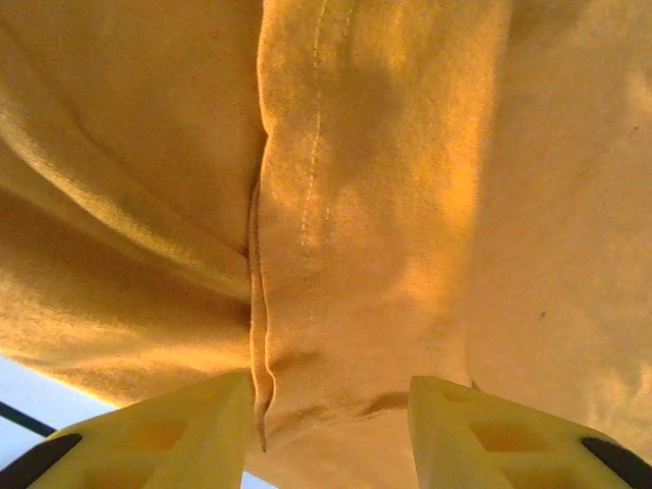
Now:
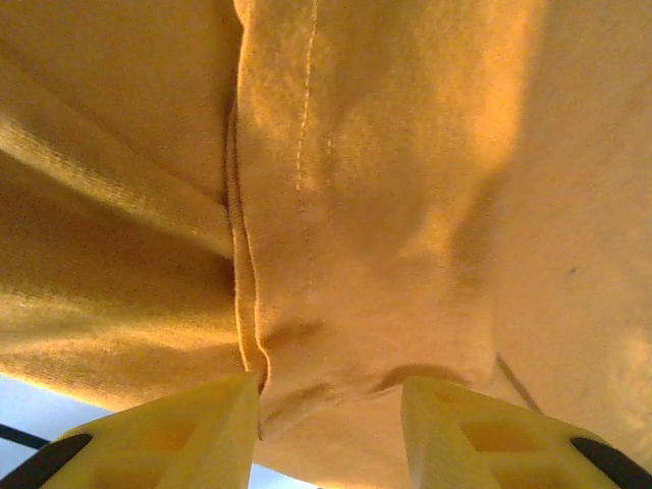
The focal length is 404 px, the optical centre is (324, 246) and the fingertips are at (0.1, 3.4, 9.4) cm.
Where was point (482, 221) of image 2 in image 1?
[452, 271]
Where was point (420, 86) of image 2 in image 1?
[398, 169]
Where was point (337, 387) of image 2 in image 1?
[331, 409]
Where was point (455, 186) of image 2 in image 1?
[429, 243]
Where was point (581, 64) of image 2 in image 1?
[532, 148]
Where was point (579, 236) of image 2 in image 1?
[546, 284]
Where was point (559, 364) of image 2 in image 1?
[538, 400]
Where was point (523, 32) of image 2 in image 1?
[475, 132]
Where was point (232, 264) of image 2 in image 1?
[250, 302]
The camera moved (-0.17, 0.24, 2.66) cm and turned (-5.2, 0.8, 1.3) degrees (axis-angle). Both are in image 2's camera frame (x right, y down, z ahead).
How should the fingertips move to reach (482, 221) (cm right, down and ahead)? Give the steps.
Same point in image 1: (452, 271)
Lens distortion: small
With the camera's turn undone = (452, 271) rotated by (5.2, -0.8, -1.3) degrees = (446, 231)
Shift in x = 446 − 482 = -36 px
Pixels from centre = 446 − 324 = 122 px
Depth = (focal length × move right − pixels from centre × move ahead) / shift = (404 × (-0.17) − 122 × 2.66) / (-36) = (-68.68 − 324.52) / (-36) = -393.2 / (-36) = 10.9 cm
Right of the camera = (x − centre x) × depth / focal length = (482 − 324) × 10.9 / 404 = 4.3 cm
Down from the camera = (y − centre y) × depth / focal length = (221 − 246) × 10.9 / 404 = -0.7 cm
Offset = (right, down, depth) − fingertips = (4.3, -0.7, 10.9) − (0.1, 3.4, 9.4) = (4.2, -4.1, 1.5) cm
Is that point where the fingertips would close? no
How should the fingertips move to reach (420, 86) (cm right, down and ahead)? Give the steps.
Same point in image 1: (398, 169)
Lens distortion: small
With the camera's turn undone = (398, 169) rotated by (5.2, -0.8, -1.3) degrees = (392, 129)
Shift in y = 129 − 86 = 43 px
Pixels from centre = 129 − 246 = -117 px
Depth = (focal length × move down − pixels from centre × move ahead) / shift = (404 × 0.24 − (-117) × 2.66) / 43 = (96.96 − (-311.22)) / 43 = 408.18 / 43 = 9.5 cm
Right of the camera = (x − centre x) × depth / focal length = (420 − 324) × 9.5 / 404 = 2.3 cm
Down from the camera = (y − centre y) × depth / focal length = (86 − 246) × 9.5 / 404 = -3.8 cm
Offset = (right, down, depth) − fingertips = (2.3, -3.8, 9.5) − (0.1, 3.4, 9.4) = (2.2, -7.2, 0.1) cm
Is that point where the fingertips would close? no
